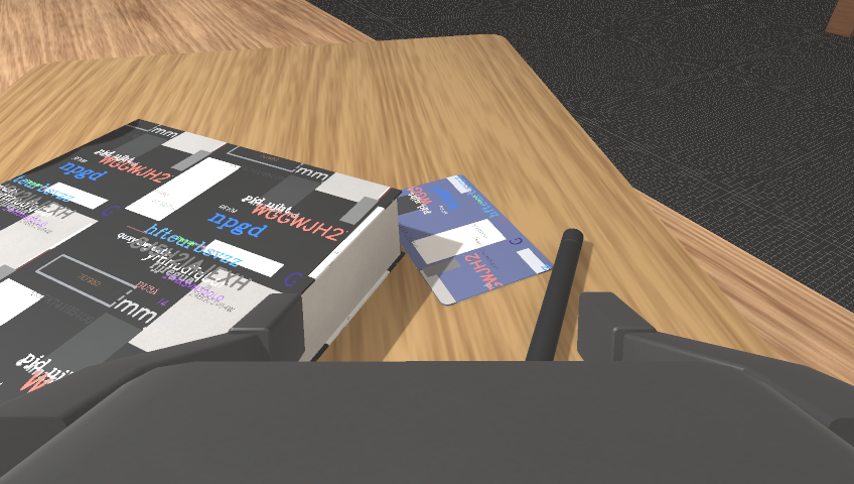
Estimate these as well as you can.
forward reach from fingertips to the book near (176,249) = 34 millimetres.
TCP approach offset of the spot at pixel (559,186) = 133 millimetres.
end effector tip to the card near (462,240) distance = 92 millimetres.
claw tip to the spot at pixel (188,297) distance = 81 millimetres.
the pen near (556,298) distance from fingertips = 64 millimetres.
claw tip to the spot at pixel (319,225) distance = 68 millimetres.
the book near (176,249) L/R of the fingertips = Left.
